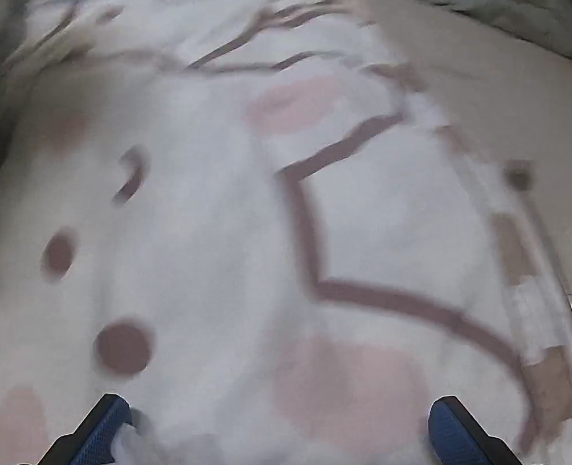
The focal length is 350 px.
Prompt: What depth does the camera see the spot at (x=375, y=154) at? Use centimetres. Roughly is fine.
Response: 18

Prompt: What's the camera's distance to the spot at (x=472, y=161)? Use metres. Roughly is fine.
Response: 0.18

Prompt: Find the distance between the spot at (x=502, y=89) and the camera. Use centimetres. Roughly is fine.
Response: 34

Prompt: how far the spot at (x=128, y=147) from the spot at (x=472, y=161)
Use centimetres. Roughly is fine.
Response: 19

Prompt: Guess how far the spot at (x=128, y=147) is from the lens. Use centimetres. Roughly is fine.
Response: 17

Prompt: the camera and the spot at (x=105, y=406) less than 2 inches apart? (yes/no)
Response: no

